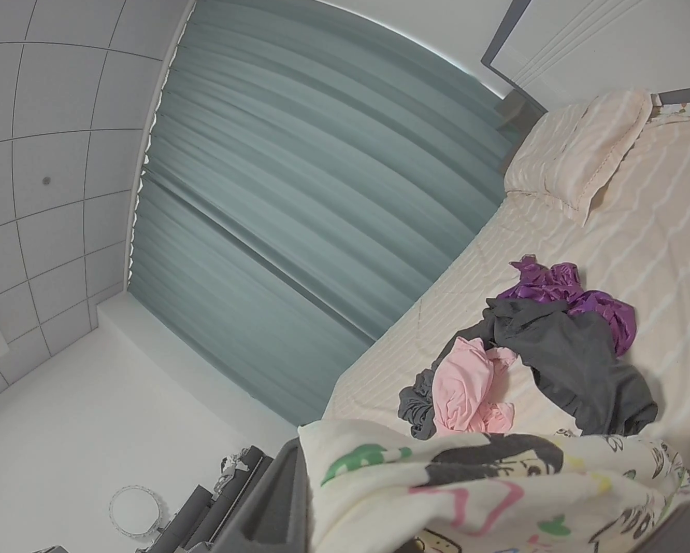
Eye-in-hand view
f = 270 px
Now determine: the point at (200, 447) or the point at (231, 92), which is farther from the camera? point at (200, 447)
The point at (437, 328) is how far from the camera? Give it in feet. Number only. 3.3
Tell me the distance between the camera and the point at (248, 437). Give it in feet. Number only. 7.7
